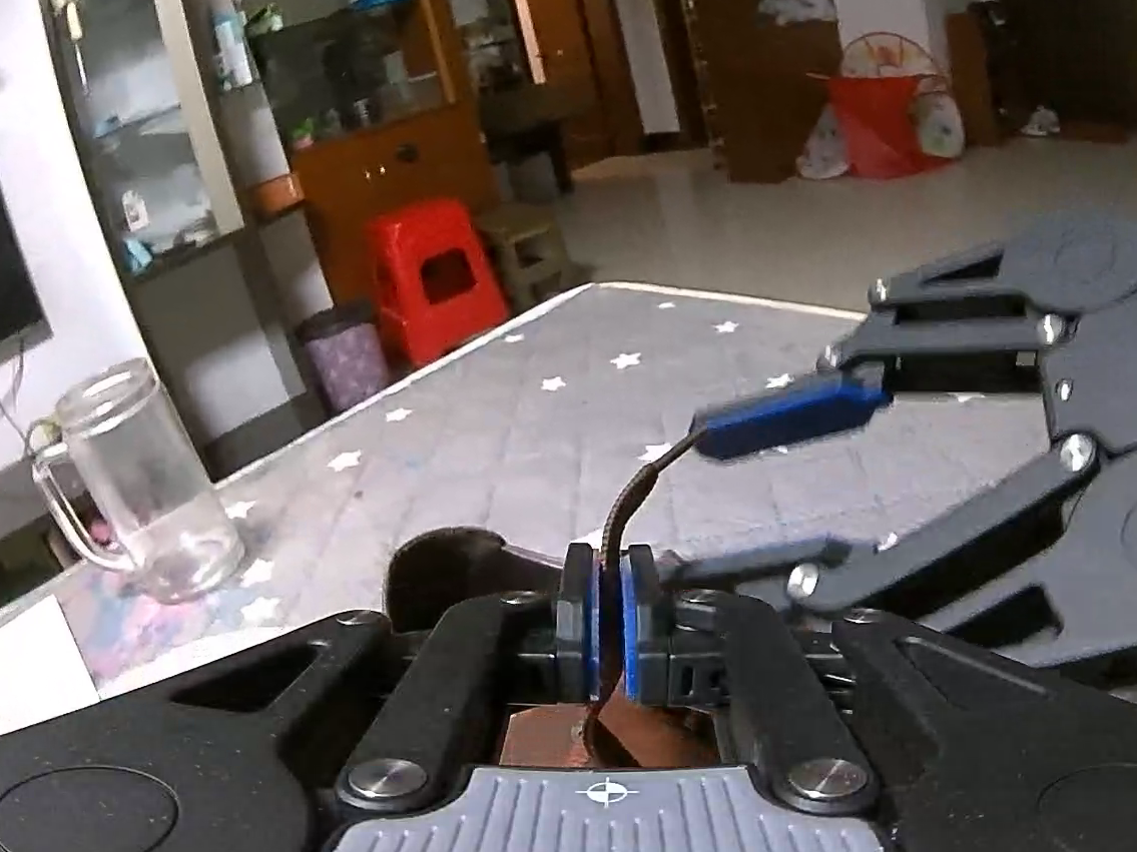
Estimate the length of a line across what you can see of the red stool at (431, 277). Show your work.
Physical size ≈ 35.3 cm
Opposite edges: (378, 300), (485, 255)
Size in pixels = sqrt((485 - 378)^2 + (300 - 255)^2) = 116 px
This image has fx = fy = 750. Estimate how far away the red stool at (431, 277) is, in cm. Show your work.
Depth = focal length * physical size / size in pixels = 750 * 35.3 / 116 = 228.2 cm
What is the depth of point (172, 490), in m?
0.380
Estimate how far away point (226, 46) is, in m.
1.741
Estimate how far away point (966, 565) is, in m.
0.121
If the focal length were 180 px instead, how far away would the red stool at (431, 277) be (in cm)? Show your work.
Depth = focal length * physical size / size in pixels = 180 * 35.3 / 116 = 54.8 cm
